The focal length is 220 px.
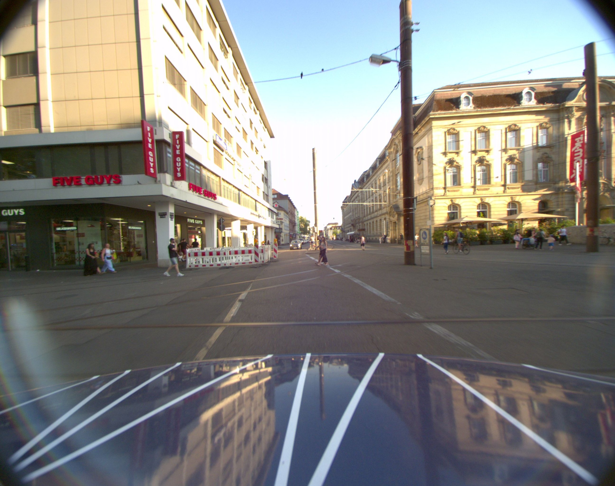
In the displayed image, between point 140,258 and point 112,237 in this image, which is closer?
point 140,258

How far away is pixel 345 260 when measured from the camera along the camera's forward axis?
14990mm

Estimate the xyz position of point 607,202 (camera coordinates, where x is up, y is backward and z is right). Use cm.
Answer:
(534, -2708, 3751)

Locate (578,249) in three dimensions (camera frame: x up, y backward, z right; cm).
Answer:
(-31, -1576, 1966)

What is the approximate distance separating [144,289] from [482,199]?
36113 millimetres

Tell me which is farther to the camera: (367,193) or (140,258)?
(367,193)

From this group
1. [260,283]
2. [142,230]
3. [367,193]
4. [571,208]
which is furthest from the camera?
[367,193]

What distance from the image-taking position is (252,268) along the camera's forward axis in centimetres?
1224

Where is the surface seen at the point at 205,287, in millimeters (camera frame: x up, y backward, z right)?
(-1512, -7808, -3750)

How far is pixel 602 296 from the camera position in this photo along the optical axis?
5.29 m

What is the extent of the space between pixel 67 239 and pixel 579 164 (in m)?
56.1

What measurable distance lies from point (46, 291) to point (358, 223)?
71.5 metres

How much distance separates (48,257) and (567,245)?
3832 cm

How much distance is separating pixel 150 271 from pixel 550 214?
38.0 metres

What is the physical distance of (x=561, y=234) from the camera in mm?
18947

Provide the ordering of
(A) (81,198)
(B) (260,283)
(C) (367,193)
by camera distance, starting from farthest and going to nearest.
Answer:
(C) (367,193), (A) (81,198), (B) (260,283)

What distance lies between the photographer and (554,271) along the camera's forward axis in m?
8.53

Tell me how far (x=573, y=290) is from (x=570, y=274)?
307 centimetres

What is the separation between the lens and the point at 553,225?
22.4 meters

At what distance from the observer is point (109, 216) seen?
13161mm

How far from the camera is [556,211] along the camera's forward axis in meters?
28.1

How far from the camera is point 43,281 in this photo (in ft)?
34.2

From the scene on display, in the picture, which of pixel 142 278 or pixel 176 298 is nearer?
pixel 176 298
